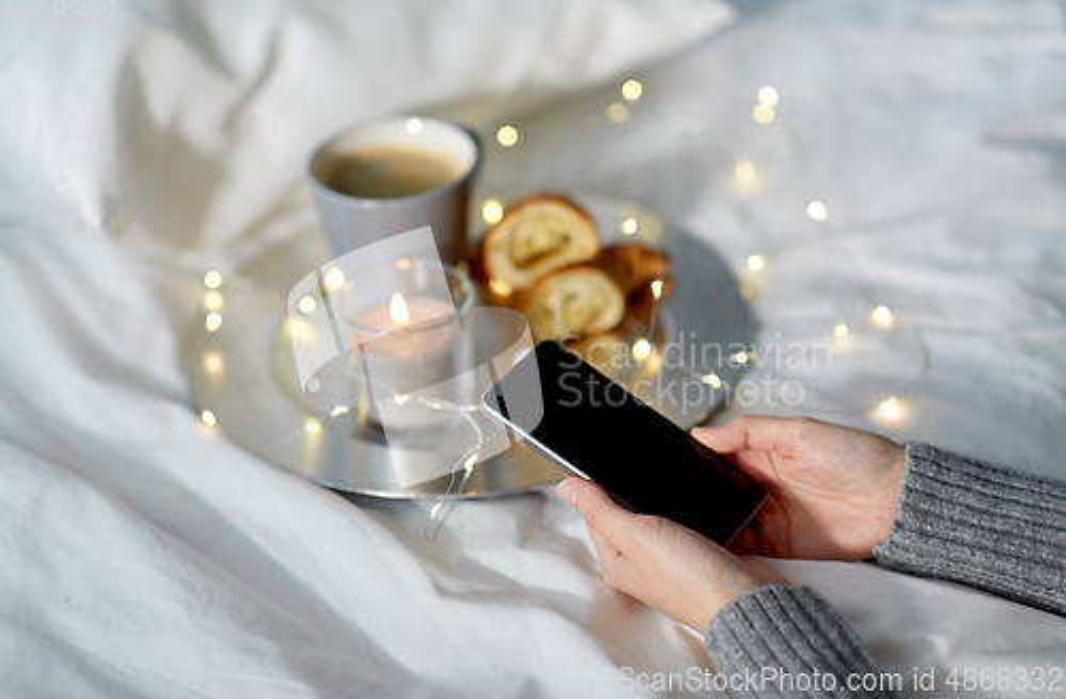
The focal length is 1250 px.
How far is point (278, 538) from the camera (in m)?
0.589
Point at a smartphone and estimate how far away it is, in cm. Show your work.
Position in the image: (621, 444)
Endpoints: (504, 376), (749, 518)
Size in pixels = √((749 - 504)² + (518 - 376)²) = 283 px
True size ≈ 13.6 cm
Distance = focal length × true size / size in pixels = 1250 × 13.6 / 283 = 60.1 cm
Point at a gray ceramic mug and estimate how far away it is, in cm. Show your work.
Position in the image: (401, 209)
Endpoints: (316, 199), (472, 177)
Size in pixels = √((472 - 316)² + (199 - 177)²) = 158 px
True size ≈ 8.7 cm
Distance = focal length × true size / size in pixels = 1250 × 8.7 / 158 = 68.8 cm
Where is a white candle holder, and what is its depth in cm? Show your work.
Position in the image: (410, 346)
Endpoints: (404, 261), (416, 446)
Size in pixels = √((416 - 404)² + (446 - 261)²) = 185 px
True size ≈ 9.5 cm
Distance = focal length × true size / size in pixels = 1250 × 9.5 / 185 = 64.2 cm
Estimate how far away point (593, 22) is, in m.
0.804
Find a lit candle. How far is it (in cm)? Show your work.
Position in the image: (408, 359)
Endpoints: (406, 437), (412, 295)
Size in pixels = √((412 - 406)² + (437 - 295)²) = 142 px
True size ≈ 7.2 cm
Distance = focal length × true size / size in pixels = 1250 × 7.2 / 142 = 63.4 cm
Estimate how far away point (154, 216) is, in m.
0.726
